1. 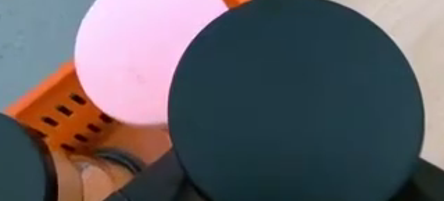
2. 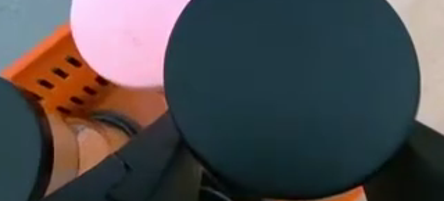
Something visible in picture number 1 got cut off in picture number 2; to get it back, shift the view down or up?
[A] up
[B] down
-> [A]
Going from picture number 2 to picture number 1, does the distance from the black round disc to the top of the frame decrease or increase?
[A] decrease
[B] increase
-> [B]
